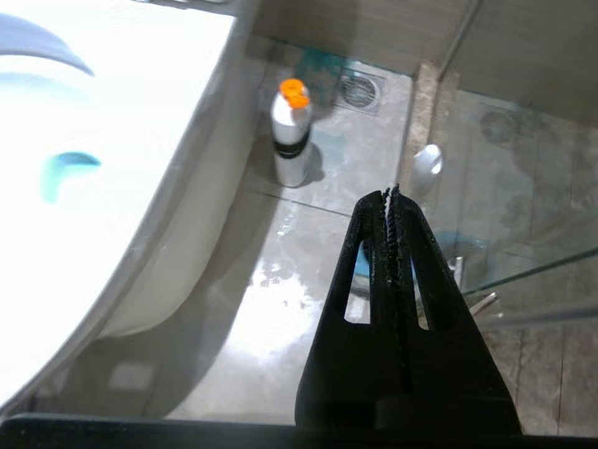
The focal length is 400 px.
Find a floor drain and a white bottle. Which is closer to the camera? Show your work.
Floor drain: pixel (359, 85), depth ≈ 89.5 cm
White bottle: pixel (292, 108), depth ≈ 57.2 cm
Compare the depths: 57.2 < 89.5
Closer to the camera: white bottle
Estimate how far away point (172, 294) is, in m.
0.67
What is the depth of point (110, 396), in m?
0.66
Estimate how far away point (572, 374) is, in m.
0.74
